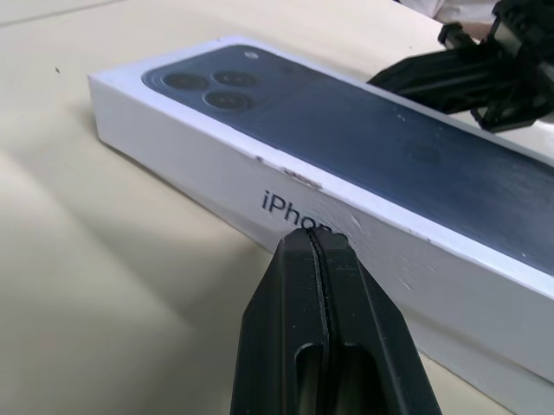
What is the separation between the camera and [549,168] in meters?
0.137

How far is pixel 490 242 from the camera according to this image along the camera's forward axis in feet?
0.289

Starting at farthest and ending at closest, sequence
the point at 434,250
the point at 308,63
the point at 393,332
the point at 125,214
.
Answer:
1. the point at 308,63
2. the point at 125,214
3. the point at 434,250
4. the point at 393,332

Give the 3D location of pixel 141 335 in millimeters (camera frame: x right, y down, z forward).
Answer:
(-36, 34, 92)

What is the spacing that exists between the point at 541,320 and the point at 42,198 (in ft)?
0.491

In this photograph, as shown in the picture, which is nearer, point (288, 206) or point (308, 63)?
point (288, 206)

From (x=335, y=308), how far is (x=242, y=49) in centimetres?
14.5

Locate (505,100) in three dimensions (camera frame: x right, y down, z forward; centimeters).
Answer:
(11.3, -5.4, 16.7)

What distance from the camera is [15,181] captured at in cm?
11.6

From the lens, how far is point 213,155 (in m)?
0.106

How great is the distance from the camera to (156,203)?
12.5cm

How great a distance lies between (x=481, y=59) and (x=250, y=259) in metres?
0.152

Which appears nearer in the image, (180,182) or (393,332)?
(393,332)

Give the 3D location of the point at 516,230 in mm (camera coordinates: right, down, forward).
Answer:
(67, 6, 94)

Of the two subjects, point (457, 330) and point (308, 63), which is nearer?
point (457, 330)

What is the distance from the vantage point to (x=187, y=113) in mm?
110

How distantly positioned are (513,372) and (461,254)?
4.0 centimetres

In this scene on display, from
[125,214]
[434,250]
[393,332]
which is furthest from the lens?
[125,214]

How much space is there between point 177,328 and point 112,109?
7.8cm

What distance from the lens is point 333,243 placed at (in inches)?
3.15

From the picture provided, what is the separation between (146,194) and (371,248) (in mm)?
83

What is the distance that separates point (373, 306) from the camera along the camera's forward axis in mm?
65

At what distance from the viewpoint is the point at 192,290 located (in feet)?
0.343
